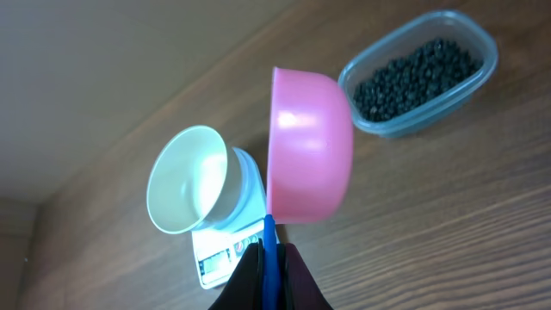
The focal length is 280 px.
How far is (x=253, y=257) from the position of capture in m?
0.08

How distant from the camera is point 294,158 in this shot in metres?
0.09

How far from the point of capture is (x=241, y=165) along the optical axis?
44.1 centimetres

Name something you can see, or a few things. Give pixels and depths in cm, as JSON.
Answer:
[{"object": "scoop", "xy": [311, 147], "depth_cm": 8.8}]

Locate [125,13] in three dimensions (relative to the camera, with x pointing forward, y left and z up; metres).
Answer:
(0.520, 0.277, 0.265)

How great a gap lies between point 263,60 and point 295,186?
1.726ft

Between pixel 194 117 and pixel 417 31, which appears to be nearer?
pixel 417 31

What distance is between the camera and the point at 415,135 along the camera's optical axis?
1.189 ft

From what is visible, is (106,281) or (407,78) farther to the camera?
(106,281)

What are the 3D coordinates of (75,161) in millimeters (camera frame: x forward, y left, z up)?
(809, 577, -21)

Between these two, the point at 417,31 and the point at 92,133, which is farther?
the point at 92,133

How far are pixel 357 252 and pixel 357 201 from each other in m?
0.07

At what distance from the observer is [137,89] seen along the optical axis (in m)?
0.66

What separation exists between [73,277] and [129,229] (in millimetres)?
214

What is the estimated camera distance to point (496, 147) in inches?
12.25

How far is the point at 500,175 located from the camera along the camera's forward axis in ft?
0.99

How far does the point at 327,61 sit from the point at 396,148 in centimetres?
20.4

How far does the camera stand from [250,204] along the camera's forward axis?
0.43 m
